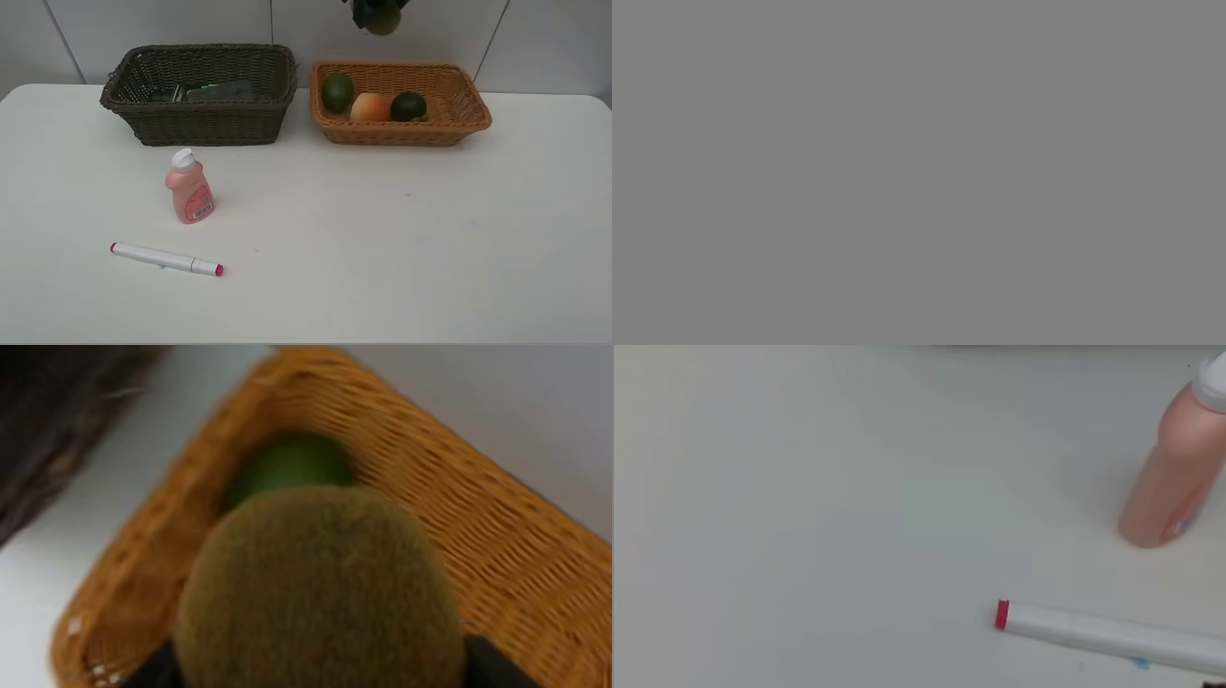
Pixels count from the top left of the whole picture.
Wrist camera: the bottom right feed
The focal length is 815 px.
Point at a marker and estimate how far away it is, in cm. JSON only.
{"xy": [1152, 646], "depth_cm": 40.7}
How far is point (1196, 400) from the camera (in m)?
0.380
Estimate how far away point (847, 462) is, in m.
0.473
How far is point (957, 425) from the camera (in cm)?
49.3
